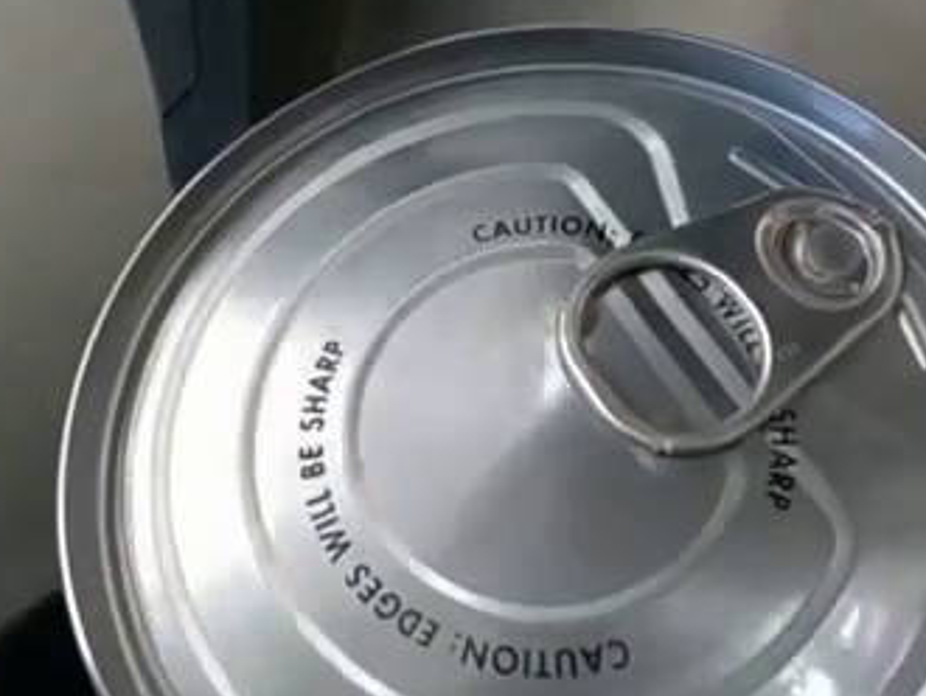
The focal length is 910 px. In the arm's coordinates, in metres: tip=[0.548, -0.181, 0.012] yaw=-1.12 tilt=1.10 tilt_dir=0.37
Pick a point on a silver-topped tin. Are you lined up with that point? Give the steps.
Silver-topped tin: at (475, 632)
Spot straight below the gripper: (546, 521)
Gap right in the image ≈ -0.012 m
Gap up in the image ≈ -0.025 m
Image right, in the arm's axes = (cos(yaw), sin(yaw)) = (cos(-1.12), sin(-1.12)) = (0.436, -0.900)
Image up, in the arm's axes = (-sin(yaw), cos(yaw)) = (0.900, 0.436)
Move = gap right * image right + gap up * image up = -0.012 * (0.436, -0.900) + (-0.025) * (0.900, 0.436) = (-0.028, 0.000) m
New position = tip + move = (0.548, -0.181) + (-0.028, 0.000) = (0.520, -0.181) m
Distance to move = sqrt((-0.028)^2 + 0.000^2) = 0.028 m
Lined up (within 0.02 m)? 0.028 >= 0.02, so no
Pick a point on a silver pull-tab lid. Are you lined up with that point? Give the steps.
Silver pull-tab lid: at (801, 253)
Spot straight below the gripper: (546, 521)
Gap right in the image ≈ 0.015 m
Gap up in the image ≈ 0.003 m
Image right, in the arm's axes = (cos(yaw), sin(yaw)) = (cos(-1.12), sin(-1.12)) = (0.436, -0.900)
Image up, in the arm's axes = (-sin(yaw), cos(yaw)) = (0.900, 0.436)
Move = gap right * image right + gap up * image up = 0.015 * (0.436, -0.900) + 0.003 * (0.900, 0.436) = (0.009, -0.012) m
New position = tip + move = (0.548, -0.181) + (0.009, -0.012) = (0.557, -0.193) m
Distance to move = sqrt(0.009^2 + (-0.012)^2) = 0.015 m
Lined up (within 0.02 m)? 0.015 < 0.02, so yes
